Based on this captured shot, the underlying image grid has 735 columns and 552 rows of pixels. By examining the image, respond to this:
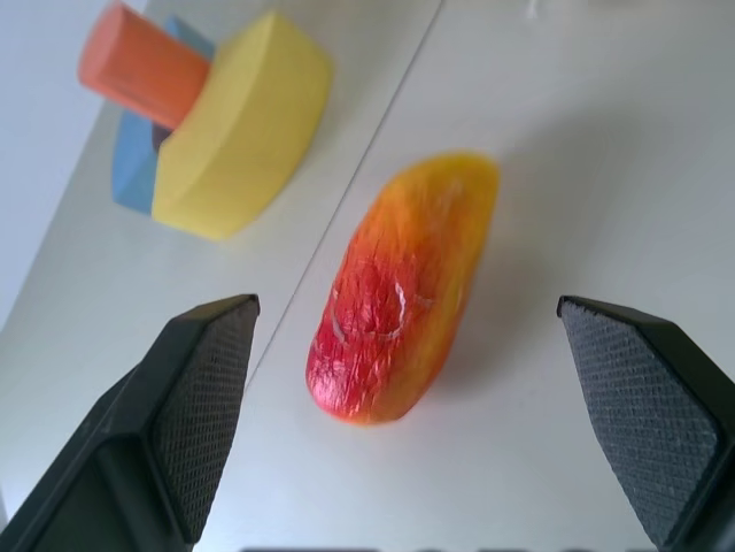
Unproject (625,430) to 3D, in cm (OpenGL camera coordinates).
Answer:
(4.5, -2.7, -7.8)

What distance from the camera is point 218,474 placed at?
77 mm

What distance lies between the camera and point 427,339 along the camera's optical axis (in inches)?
6.44

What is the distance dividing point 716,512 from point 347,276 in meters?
0.133

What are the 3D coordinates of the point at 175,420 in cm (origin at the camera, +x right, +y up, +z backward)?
(-2.7, -2.0, -6.3)

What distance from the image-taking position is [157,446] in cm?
5.9

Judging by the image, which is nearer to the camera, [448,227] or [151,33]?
[448,227]

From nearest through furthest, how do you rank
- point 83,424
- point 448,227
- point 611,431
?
point 83,424 < point 611,431 < point 448,227

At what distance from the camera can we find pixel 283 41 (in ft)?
0.805

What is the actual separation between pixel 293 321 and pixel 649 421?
199 millimetres

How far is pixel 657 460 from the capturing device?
0.226ft

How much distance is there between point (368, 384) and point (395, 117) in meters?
0.148

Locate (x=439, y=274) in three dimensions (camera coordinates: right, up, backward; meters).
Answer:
(0.025, 0.001, -0.161)

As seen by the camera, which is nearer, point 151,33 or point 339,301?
point 339,301

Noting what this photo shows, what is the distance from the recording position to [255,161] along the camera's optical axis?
269 millimetres

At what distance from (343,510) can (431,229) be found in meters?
0.131

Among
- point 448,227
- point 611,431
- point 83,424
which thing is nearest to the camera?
point 83,424

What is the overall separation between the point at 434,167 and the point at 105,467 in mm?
140

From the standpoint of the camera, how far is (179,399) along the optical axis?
64 millimetres

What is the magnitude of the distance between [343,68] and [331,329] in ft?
0.592

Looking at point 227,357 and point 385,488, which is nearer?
point 227,357

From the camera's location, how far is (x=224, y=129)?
0.824ft

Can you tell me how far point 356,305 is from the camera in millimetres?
170
